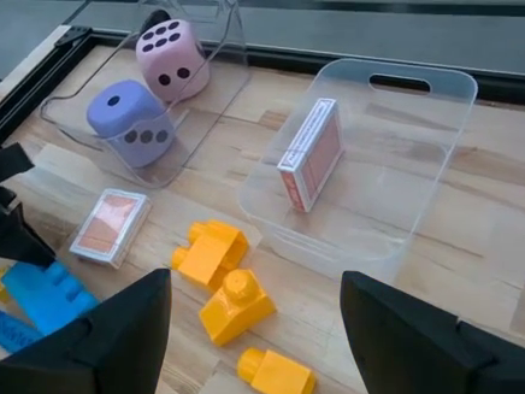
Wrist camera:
In standard image pixel coordinates, would the check x(the purple die at <128, 118>) < x(the red-backed card deck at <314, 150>) pass?
=> yes
If the arm must stay on the far side of the purple die at <128, 118> from the red-backed card deck, which side of the purple die at <128, 118> should it be on, left or right?
=> left
